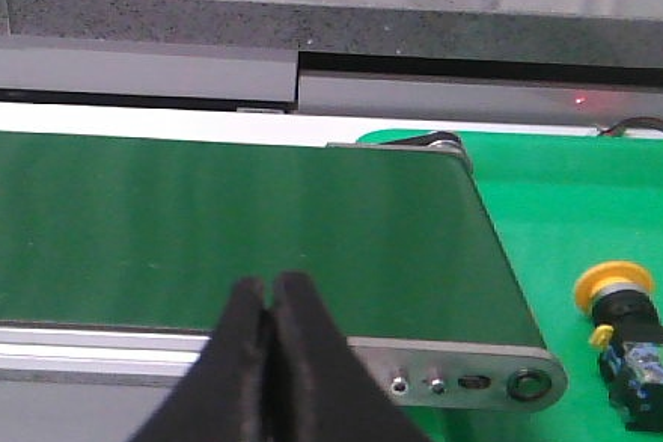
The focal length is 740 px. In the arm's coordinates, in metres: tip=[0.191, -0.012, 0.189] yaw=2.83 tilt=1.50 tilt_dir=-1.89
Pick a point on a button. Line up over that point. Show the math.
Button: at (639, 346)
Going straight down, the gripper lands: below the image
Error right in the image ≈ 0.162 m
Error up in the image ≈ 0.171 m
Image right, in the arm's axes = (cos(yaw), sin(yaw)) = (cos(2.83), sin(2.83)) = (-0.952, 0.307)
Image up, in the arm's axes = (-sin(yaw), cos(yaw)) = (-0.307, -0.952)
Move = error right × image right + error up × image up = 0.162 × (-0.952, 0.307) + 0.171 × (-0.307, -0.952) = (-0.207, -0.113) m
Target = tip + move = (0.191, -0.012) + (-0.207, -0.113) = (-0.016, -0.125) m
Length of the move = √((-0.207)² + (-0.113)²) = 0.236 m
Lined up to begin with (within 0.02 m)? 0.236 ≥ 0.02, so no
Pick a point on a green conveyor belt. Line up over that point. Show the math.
Green conveyor belt: at (139, 224)
Going straight down, the gripper lands: below the image
Error right in the image ≈ -0.061 m
Error up in the image ≈ 0.194 m
Image right, in the arm's axes = (cos(yaw), sin(yaw)) = (cos(2.83), sin(2.83)) = (-0.952, 0.307)
Image up, in the arm's axes = (-sin(yaw), cos(yaw)) = (-0.307, -0.952)
Move = error right × image right + error up × image up = -0.061 × (-0.952, 0.307) + 0.194 × (-0.307, -0.952) = (-0.001, -0.203) m
Target = tip + move = (0.191, -0.012) + (-0.001, -0.203) = (0.190, -0.215) m
Length of the move = √((-0.001)² + (-0.203)²) = 0.203 m
Lined up to begin with (within 0.02 m)? 0.203 ≥ 0.02, so no
